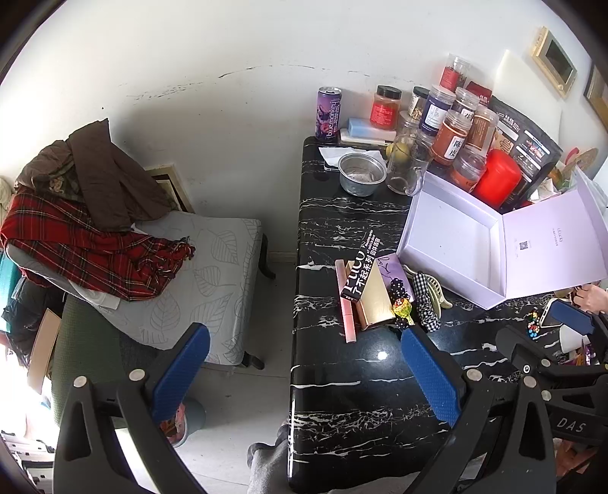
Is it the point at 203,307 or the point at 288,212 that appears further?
the point at 288,212

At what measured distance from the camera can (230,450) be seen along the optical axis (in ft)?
2.501

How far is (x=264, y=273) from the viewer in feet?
3.509

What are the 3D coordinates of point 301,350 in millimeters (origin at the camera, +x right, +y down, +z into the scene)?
(-2, 134, 316)

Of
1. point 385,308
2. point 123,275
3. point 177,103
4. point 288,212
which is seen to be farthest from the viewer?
point 288,212

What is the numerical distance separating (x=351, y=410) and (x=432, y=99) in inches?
23.21

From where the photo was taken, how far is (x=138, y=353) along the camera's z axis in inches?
28.79

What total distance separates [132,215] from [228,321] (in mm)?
442

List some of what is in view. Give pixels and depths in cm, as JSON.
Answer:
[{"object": "black lettered box", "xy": [359, 272], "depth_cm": 31.4}]

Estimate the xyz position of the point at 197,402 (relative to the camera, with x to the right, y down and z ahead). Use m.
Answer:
(-0.490, 0.674, 0.851)

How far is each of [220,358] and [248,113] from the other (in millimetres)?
668

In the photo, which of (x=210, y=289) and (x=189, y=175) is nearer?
(x=210, y=289)

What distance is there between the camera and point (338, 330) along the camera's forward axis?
0.331 metres

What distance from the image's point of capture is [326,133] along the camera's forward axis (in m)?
0.527

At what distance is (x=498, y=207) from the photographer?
0.429 meters

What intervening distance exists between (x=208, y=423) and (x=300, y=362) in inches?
36.24

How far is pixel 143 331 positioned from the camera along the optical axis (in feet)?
1.788

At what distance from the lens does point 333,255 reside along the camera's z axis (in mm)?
392
